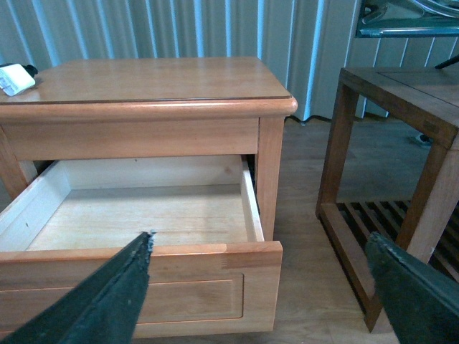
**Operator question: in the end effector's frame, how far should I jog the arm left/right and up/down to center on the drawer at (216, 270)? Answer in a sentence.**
To center the drawer at (216, 270) on the tool axis, the gripper moves 2.3 centimeters to the left and 16.2 centimeters down.

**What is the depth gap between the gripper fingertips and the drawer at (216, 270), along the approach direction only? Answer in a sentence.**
Depth-wise, along the approach, the drawer at (216, 270) lies in front of the fingers by 12.9 centimeters.

